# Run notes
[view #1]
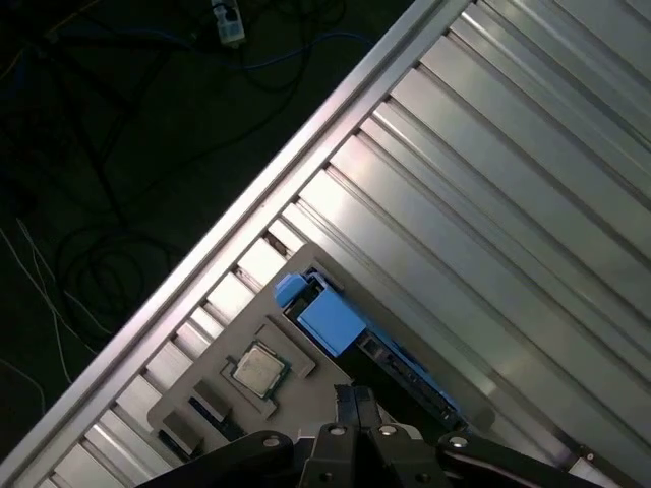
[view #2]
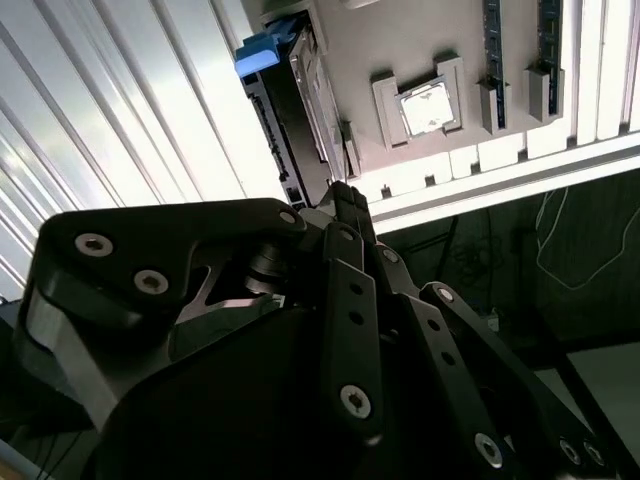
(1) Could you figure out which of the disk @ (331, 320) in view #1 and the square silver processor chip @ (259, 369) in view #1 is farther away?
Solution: The square silver processor chip
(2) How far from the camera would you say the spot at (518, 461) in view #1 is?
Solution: 0.098 m
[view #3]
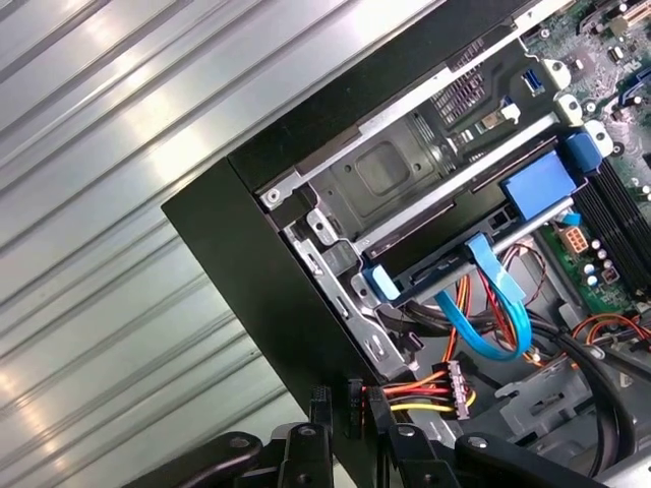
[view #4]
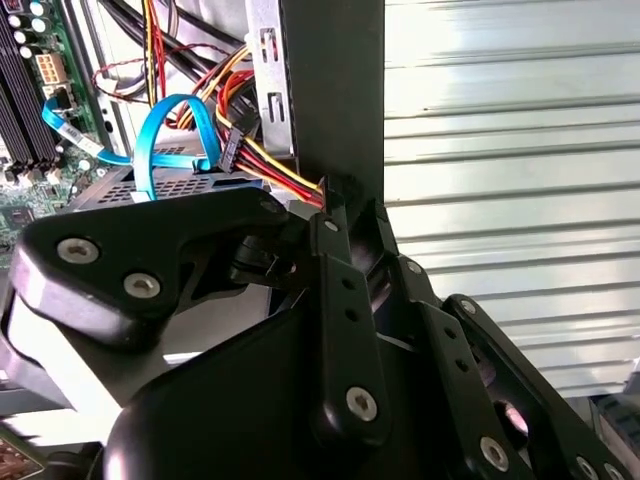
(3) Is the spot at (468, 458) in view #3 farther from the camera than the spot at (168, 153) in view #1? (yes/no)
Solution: No
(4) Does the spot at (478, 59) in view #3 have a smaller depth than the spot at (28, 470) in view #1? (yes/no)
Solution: Yes
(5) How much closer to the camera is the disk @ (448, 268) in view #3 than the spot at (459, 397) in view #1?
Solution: 0.147 m
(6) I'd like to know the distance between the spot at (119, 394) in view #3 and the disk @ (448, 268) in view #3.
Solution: 0.322 m
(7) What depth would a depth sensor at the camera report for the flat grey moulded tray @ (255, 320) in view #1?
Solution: 0.338 m
